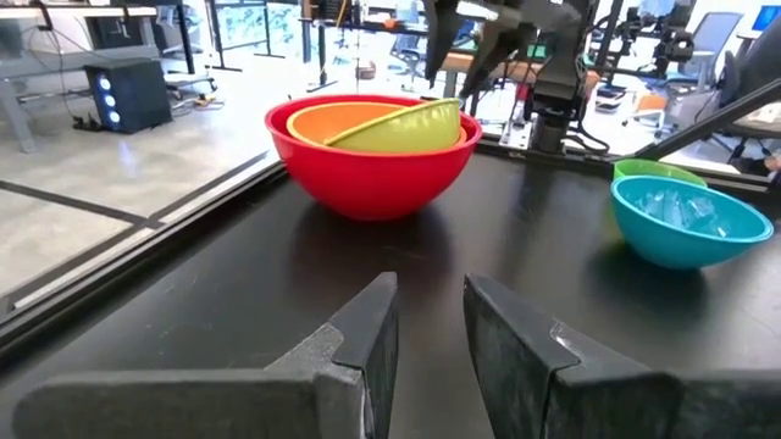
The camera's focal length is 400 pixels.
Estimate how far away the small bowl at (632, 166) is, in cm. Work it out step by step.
True size: about 12.3 cm
Edges: (614, 167), (694, 174)
Apparent size = sqrt((694 - 614)^2 + (174 - 167)^2) = 80 px
Depth = focal length * true size / apparent size = 400 * 12.3 / 80 = 61.5 cm
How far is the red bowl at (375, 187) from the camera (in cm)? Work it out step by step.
True size: about 20.1 cm
Edges: (281, 157), (467, 157)
Apparent size = 467 - 281 = 186 px
Depth = focal length * true size / apparent size = 400 * 20.1 / 186 = 43.2 cm
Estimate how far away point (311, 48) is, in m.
4.149
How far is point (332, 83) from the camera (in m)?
3.696
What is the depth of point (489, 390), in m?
0.086
